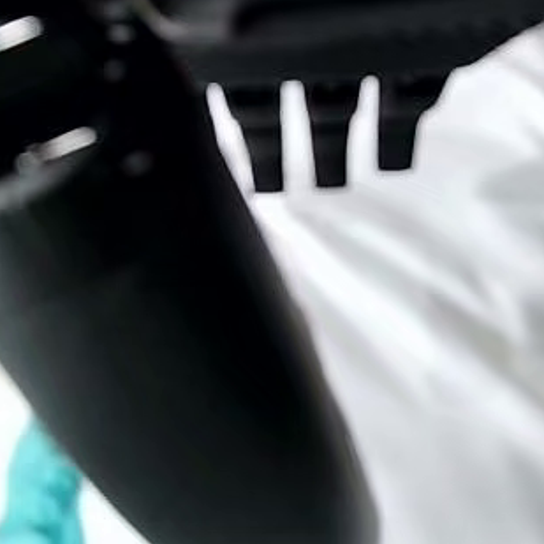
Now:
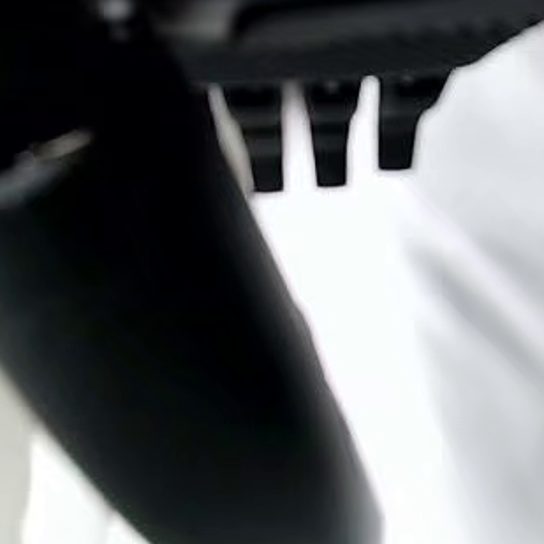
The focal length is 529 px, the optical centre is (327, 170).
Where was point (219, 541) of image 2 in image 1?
on the gripper
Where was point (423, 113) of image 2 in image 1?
on the gripper
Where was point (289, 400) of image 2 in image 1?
on the gripper
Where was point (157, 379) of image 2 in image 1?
on the gripper
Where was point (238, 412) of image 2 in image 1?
on the gripper
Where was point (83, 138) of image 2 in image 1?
on the gripper
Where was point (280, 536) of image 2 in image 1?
on the gripper
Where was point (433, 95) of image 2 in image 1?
on the gripper
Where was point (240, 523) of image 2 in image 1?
on the gripper
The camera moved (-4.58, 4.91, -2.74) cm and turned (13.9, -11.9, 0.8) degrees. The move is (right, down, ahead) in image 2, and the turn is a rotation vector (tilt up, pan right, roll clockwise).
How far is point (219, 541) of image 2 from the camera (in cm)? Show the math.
In image 1: it moves with the camera, so can't triangulate
Depth by eye ~ 7.0 cm
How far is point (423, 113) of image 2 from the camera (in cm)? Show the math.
In image 1: it moves with the camera, so can't triangulate
Depth by eye ~ 14.5 cm
